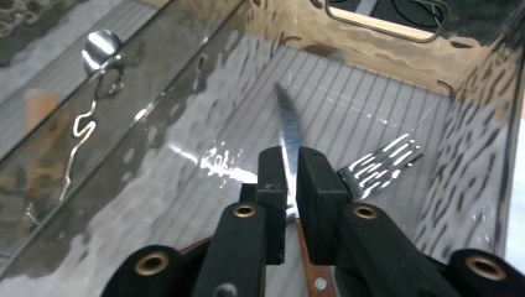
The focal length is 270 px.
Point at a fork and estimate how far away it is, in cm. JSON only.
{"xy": [370, 173], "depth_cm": 18.4}
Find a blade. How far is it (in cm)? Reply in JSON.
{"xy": [290, 135], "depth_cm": 20.1}
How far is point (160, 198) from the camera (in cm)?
17.0
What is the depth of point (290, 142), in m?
0.197
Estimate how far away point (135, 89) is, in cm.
16.7
